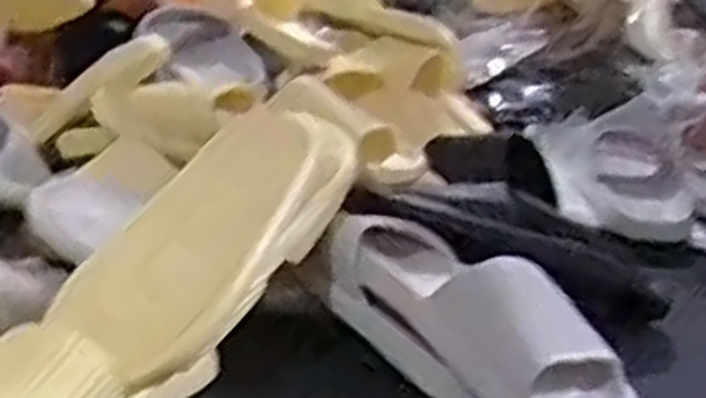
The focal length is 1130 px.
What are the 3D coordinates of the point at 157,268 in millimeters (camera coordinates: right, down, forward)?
(-123, 44, 718)

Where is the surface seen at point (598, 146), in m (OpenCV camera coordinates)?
(0.278, -0.059, 1.263)

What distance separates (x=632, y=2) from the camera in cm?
153.1

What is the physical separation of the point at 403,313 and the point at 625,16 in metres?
0.89

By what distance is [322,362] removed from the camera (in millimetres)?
770

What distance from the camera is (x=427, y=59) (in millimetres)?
1385

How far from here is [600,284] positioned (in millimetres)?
880

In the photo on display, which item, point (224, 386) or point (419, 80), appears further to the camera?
point (419, 80)

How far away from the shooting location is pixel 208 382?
0.73 metres

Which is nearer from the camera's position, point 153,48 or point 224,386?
point 224,386

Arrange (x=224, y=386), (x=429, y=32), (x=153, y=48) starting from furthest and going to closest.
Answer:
(x=429, y=32) → (x=153, y=48) → (x=224, y=386)

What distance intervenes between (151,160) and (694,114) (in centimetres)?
55.9

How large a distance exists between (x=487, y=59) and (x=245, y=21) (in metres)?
0.41

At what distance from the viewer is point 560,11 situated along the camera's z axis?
1711mm

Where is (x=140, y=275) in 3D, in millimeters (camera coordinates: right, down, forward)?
(-133, 48, 711)

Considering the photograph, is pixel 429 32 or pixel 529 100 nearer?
pixel 429 32

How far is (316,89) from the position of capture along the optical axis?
90.4 centimetres

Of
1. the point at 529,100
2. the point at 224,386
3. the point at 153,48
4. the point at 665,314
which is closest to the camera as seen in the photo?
the point at 224,386

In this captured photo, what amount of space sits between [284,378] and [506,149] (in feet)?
1.28

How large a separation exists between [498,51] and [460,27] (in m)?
0.41

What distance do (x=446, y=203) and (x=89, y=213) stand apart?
10.66 inches

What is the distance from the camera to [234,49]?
1.28m

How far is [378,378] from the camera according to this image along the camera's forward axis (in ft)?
2.50
